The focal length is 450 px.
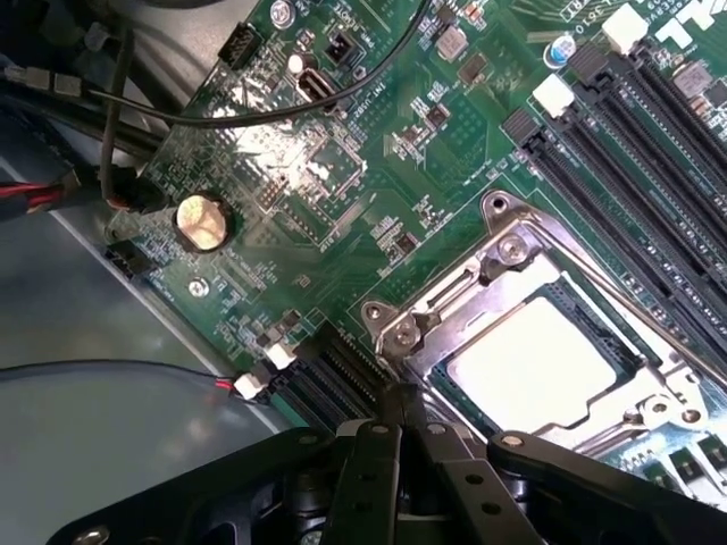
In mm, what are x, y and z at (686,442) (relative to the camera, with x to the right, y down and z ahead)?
(110, 56, 150)

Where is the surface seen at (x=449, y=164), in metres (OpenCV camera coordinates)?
(0.027, -0.036, 0.141)

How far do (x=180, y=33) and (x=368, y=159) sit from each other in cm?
8.7

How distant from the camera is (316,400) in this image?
0.583ft

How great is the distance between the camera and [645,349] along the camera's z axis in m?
0.141

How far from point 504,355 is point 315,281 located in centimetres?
7.1

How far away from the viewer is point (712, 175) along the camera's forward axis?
0.123 metres

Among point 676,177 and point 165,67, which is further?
point 165,67

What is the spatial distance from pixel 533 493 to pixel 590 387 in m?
0.062

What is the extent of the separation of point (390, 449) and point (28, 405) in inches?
4.07

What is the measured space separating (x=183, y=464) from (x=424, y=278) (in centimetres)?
10.1

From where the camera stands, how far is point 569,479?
0.089 m

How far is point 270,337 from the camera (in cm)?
17.5

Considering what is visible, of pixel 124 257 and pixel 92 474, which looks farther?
pixel 124 257

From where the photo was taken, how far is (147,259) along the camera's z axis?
7.06 inches

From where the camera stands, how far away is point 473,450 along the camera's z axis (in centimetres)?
10.2

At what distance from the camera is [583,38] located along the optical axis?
121mm

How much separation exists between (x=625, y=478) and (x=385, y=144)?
0.358ft

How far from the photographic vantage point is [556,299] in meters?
0.140

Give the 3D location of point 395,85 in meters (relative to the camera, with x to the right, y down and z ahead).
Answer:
(0.010, -0.059, 0.137)

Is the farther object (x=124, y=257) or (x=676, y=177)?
(x=124, y=257)
